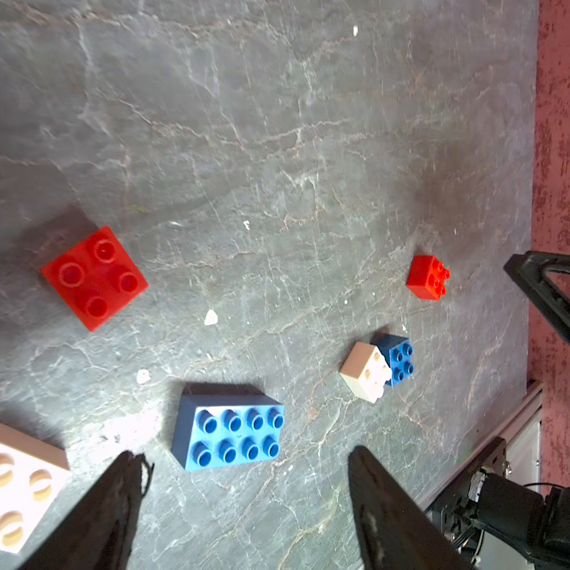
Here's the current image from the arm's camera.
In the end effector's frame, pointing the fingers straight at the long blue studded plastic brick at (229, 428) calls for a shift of 1 centimeter to the left and 6 centimeters down.
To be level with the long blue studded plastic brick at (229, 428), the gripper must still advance 6 centimeters.
